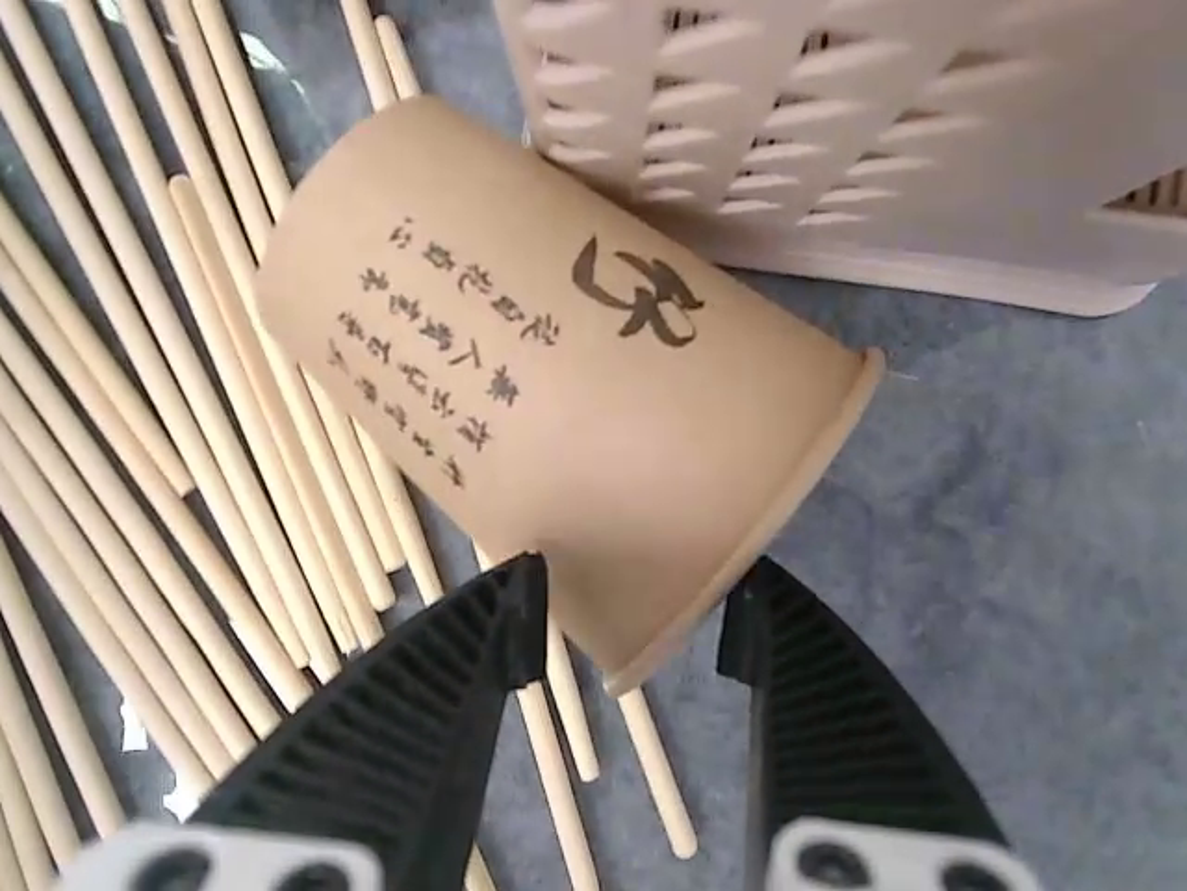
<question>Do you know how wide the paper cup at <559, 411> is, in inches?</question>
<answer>2.4 in</answer>
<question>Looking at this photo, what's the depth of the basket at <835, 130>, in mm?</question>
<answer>116 mm</answer>
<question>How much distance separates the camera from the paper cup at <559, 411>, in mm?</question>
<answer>123 mm</answer>
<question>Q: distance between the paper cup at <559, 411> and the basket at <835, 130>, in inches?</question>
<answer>2.2 in</answer>
